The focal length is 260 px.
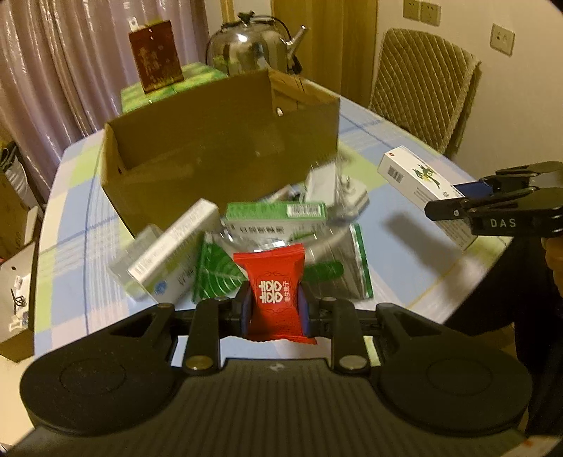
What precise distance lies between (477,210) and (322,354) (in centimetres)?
19.1

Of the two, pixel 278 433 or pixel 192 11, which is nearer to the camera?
pixel 278 433

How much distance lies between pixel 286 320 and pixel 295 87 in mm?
399

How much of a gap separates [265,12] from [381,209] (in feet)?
2.591

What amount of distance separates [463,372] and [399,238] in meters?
0.304

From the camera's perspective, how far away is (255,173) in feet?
1.144

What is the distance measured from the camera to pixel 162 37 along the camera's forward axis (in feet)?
1.456

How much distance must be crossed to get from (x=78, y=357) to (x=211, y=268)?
223 mm

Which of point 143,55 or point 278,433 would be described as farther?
point 143,55

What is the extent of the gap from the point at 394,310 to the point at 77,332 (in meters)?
0.364

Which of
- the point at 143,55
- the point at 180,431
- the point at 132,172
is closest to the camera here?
the point at 180,431

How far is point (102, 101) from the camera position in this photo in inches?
45.11

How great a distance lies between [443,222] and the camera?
0.205m

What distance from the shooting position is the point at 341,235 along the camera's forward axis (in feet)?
0.904

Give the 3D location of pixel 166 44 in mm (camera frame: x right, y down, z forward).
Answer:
(-254, -411, 463)

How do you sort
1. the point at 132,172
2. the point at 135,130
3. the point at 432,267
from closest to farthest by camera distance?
the point at 132,172 → the point at 432,267 → the point at 135,130

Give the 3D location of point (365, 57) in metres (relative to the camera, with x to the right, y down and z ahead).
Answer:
(0.384, -0.721, 0.934)

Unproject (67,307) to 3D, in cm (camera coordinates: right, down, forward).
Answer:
(-30.1, 12.1, 27.3)

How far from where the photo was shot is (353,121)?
54.8 cm

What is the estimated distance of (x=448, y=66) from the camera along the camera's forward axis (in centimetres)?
62.7

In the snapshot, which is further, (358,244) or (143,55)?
(143,55)

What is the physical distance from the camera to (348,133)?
0.510 m

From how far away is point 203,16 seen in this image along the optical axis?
1.131m
